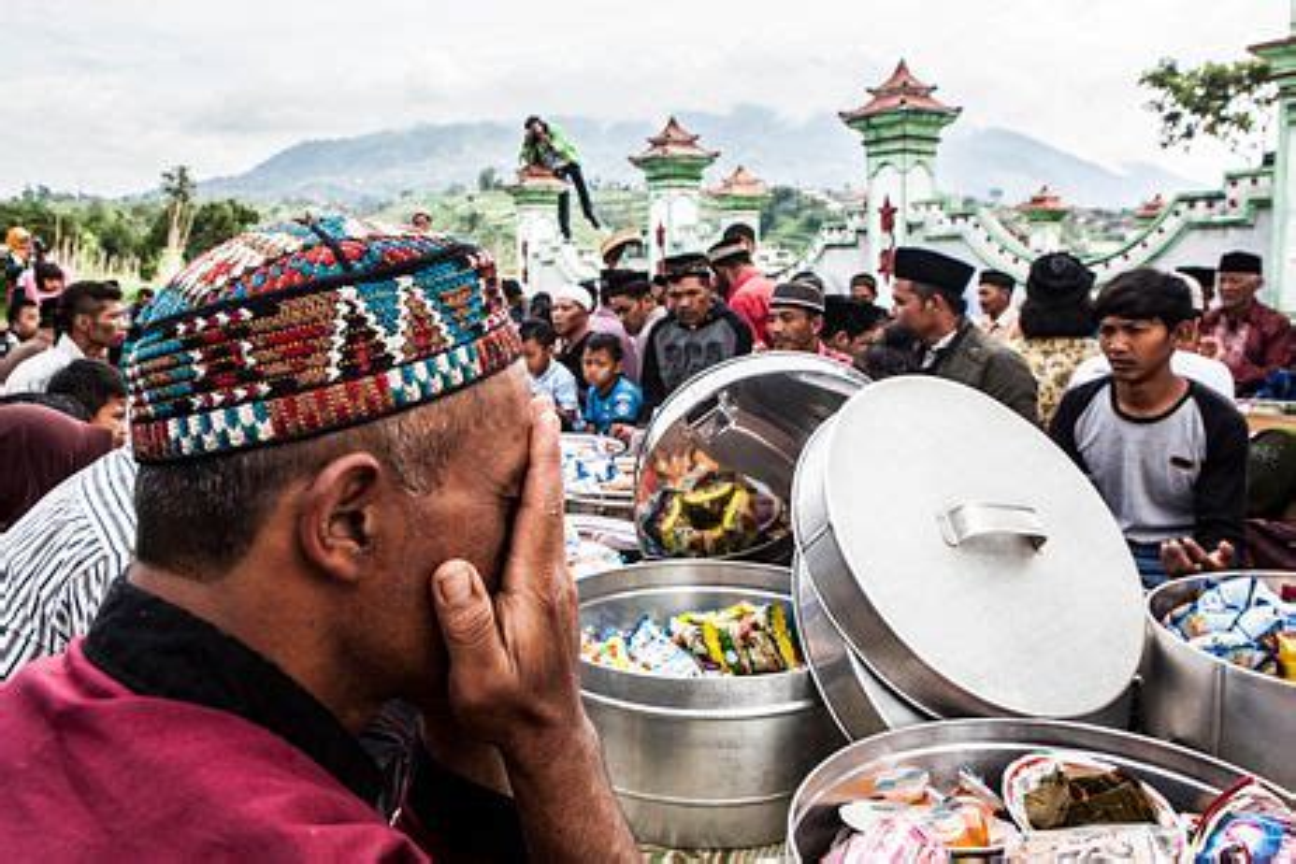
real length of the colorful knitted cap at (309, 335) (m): 0.19
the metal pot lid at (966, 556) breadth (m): 0.30
